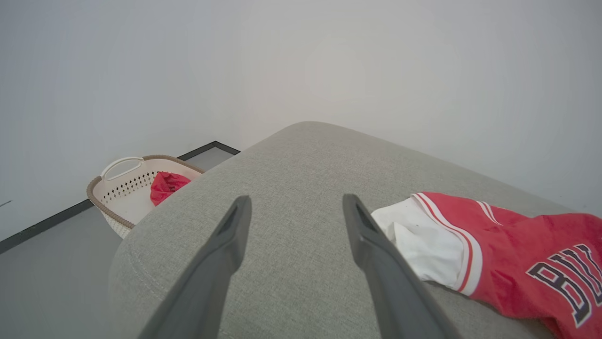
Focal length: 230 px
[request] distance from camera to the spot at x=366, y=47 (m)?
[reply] The depth is 0.652m.
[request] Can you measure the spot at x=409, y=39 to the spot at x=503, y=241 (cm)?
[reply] Looks like 56.9cm.
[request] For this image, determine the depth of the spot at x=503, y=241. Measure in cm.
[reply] That's 24.3cm.
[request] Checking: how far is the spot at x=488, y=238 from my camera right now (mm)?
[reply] Estimated at 240mm.
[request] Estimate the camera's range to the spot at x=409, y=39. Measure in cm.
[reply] Its depth is about 59.8cm.
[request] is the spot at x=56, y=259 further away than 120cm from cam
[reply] no
